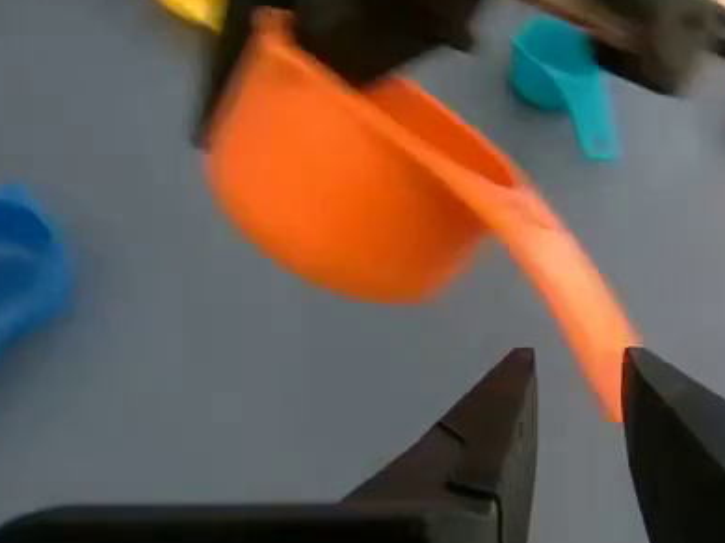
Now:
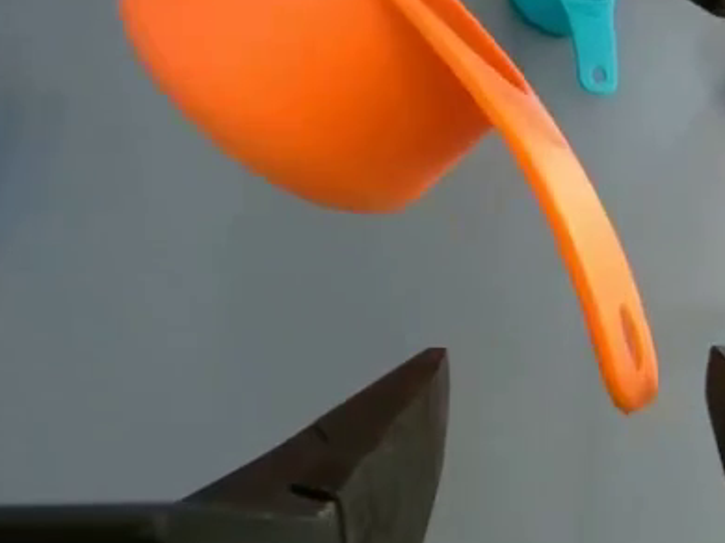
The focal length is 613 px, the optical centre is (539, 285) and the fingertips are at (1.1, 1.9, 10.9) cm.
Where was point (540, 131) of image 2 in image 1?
[532, 222]
